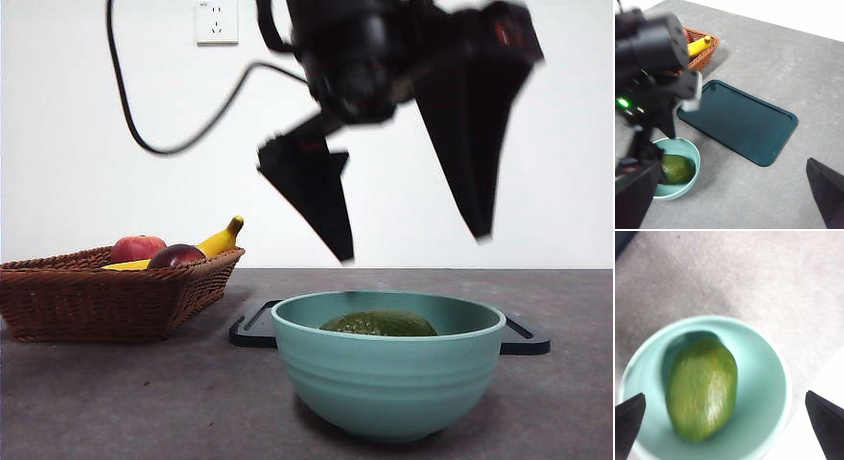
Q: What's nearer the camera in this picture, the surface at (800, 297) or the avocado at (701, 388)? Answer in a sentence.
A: The avocado at (701, 388) is closer to the camera.
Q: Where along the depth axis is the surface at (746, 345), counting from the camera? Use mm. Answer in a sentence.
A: It's about 188 millimetres away.
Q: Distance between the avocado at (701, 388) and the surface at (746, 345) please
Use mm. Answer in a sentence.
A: My estimate is 55 millimetres.
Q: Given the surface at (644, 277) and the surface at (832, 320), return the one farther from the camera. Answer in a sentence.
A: That's the surface at (832, 320).
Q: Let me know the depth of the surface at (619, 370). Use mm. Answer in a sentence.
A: Its depth is about 190 millimetres.
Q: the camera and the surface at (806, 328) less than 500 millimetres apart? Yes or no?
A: Yes
